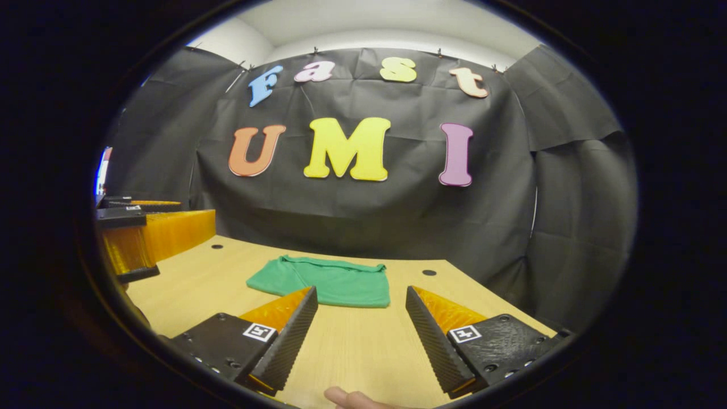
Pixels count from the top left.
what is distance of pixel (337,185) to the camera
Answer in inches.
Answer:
Looks like 28.2in.
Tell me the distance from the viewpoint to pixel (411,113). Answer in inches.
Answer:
26.9in from the camera.
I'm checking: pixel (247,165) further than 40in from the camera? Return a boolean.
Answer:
false
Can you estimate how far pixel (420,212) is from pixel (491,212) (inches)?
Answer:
I get 13.0in.
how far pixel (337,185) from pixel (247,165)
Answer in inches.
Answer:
Looks like 18.1in.
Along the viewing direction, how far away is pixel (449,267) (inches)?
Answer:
The depth is 25.8in.
